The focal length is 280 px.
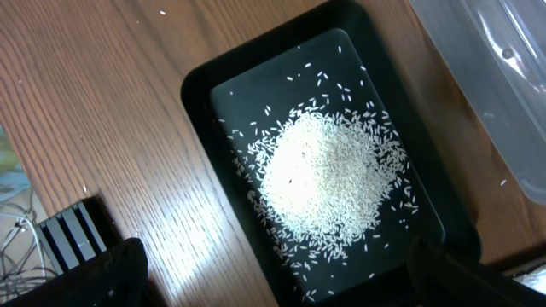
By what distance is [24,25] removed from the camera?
30.6 centimetres

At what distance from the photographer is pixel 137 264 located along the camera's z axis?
3.69 inches

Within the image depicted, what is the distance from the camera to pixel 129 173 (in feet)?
0.976

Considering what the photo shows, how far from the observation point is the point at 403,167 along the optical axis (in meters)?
0.279

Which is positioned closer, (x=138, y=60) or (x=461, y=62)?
(x=461, y=62)

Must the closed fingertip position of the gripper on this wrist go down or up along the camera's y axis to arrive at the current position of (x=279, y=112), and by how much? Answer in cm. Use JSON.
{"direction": "up", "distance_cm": 7.7}

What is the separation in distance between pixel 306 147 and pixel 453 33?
7.38 inches

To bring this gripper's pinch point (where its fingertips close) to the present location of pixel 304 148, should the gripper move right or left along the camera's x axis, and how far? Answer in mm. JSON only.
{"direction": "right", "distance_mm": 30}

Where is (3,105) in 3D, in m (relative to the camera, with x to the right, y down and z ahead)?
(-0.304, -0.055, 0.307)

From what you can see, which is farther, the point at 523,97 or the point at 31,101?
the point at 31,101

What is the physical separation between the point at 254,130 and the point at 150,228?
0.154 m

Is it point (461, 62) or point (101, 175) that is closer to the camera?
point (461, 62)

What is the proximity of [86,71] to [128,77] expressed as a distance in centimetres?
4.9

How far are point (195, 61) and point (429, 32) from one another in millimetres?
242

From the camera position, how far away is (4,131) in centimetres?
30.7

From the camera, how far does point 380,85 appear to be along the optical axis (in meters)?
0.273

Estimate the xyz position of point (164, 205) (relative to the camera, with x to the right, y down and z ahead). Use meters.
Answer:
(-0.119, 0.054, 0.295)

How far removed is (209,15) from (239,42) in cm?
4.3

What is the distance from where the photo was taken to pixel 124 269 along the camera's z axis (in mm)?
87

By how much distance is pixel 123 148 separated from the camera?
0.298 m

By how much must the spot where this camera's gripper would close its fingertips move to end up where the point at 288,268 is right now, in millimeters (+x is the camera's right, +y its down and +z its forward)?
(15, 84, 190)

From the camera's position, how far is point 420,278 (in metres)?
0.085

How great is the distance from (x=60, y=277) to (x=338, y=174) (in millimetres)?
243

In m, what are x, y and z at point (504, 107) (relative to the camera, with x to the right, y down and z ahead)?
(0.229, -0.047, 0.273)

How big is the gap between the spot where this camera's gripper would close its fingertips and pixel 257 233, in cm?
19.2
